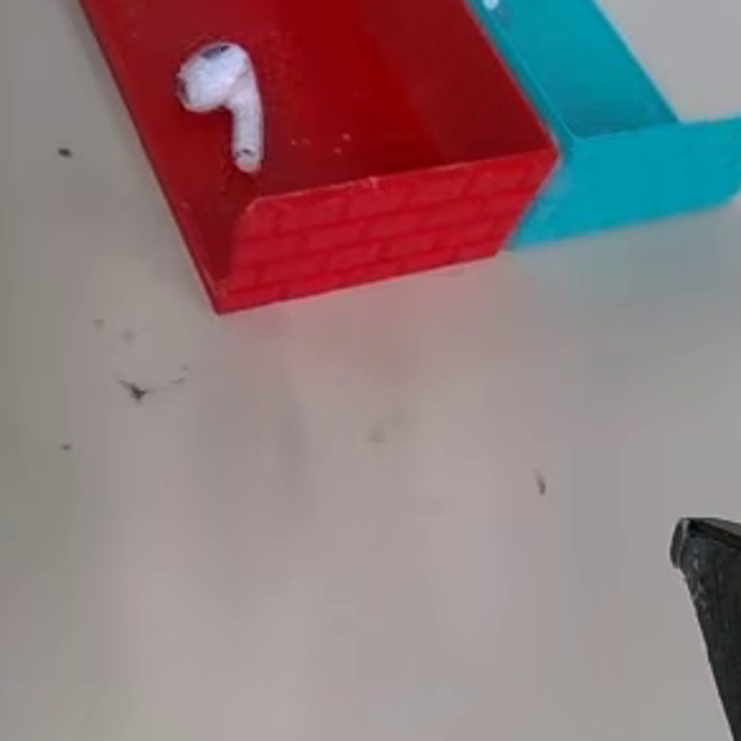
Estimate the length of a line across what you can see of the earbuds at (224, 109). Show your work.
Real size: about 1.8 cm
Edge pixels: (195, 113), (261, 104)
Size in pixels = sqrt((261 - 195)^2 + (113 - 104)^2) = 67 px
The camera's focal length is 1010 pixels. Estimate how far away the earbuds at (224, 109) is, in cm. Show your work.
Depth = focal length * real size / size in pixels = 1010 * 1.8 / 67 = 27.1 cm
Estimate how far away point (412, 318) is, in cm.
26.3
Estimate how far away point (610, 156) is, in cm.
25.8
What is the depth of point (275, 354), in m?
0.251
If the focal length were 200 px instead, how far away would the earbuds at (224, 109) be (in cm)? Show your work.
Depth = focal length * real size / size in pixels = 200 * 1.8 / 67 = 5.4 cm
